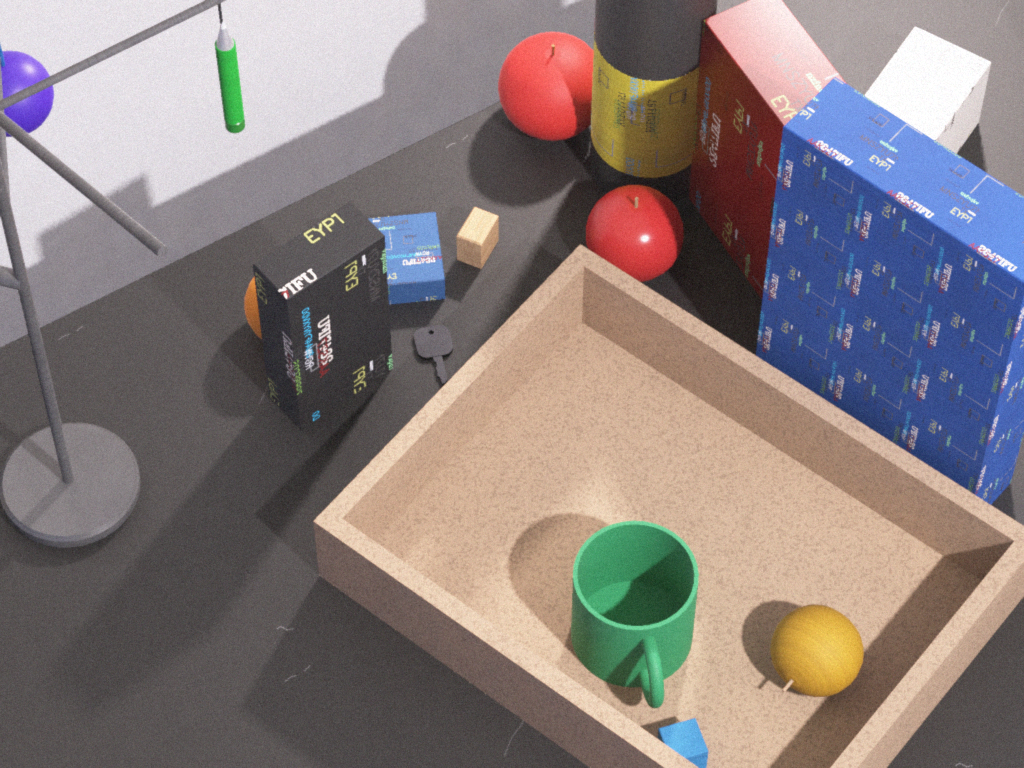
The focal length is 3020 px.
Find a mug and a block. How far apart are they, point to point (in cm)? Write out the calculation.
Mug: pixel (634, 605), depth ≈ 211.6 cm
Block: pixel (477, 237), depth ≈ 226.1 cm
Gap in the image plane ≈ 28.7 cm
Depth gap = 226.1 − 211.6 = 14.5 cm
Straight-line distance = √(gap in the image plane² + depth gap²) = √(28.7² + 14.5²) = 32.2 cm
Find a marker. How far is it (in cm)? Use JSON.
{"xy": [229, 81], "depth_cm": 187.9}
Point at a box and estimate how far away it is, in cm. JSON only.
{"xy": [899, 287], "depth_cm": 200.2}
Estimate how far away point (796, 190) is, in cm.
200.9
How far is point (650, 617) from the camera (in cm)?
211.1
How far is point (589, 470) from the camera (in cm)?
218.2
